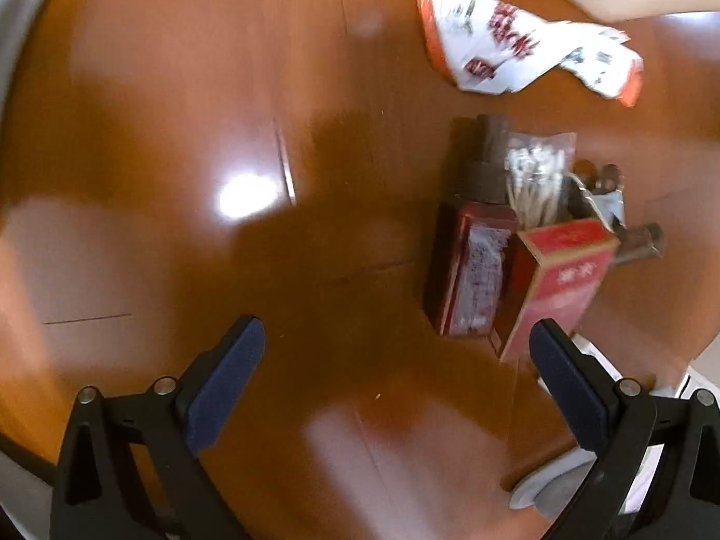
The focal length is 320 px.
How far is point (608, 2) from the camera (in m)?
0.12
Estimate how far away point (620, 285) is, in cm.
21.5
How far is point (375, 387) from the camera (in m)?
0.18
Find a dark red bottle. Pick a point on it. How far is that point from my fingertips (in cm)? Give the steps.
Where the fingertips would meet: at (392, 312), depth: about 13.1 cm
Dark red bottle: at (476, 219), depth: about 14.6 cm
Forward = object depth - fingertip depth = 14.6 - 13.1 = 1.5 cm
Right of the fingertips: about 3.9 cm
Down from the fingertips: about -3.9 cm
Distance = sqrt(forward^2 + right^2 + down^2) = sqrt(1.5^2 + 3.9^2 + (-3.9)^2) = 5.7 cm
